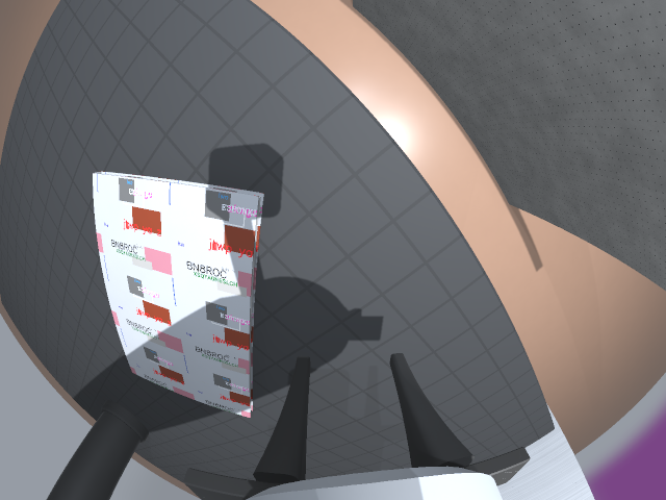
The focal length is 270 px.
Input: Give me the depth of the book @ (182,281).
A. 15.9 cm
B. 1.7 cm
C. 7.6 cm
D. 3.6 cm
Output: A
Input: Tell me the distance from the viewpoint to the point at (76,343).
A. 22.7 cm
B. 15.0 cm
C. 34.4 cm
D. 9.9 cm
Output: A
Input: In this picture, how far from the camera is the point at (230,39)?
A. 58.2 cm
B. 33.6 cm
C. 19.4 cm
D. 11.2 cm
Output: D
